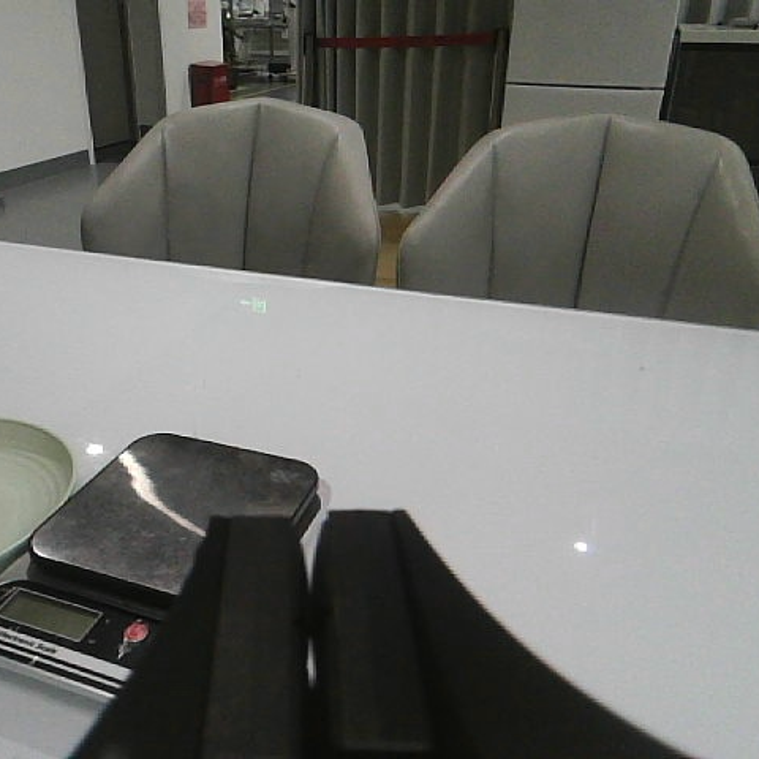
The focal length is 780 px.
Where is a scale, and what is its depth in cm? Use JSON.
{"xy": [71, 615], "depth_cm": 40.7}
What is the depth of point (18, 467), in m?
0.564
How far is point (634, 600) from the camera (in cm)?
44.7
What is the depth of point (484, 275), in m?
1.140
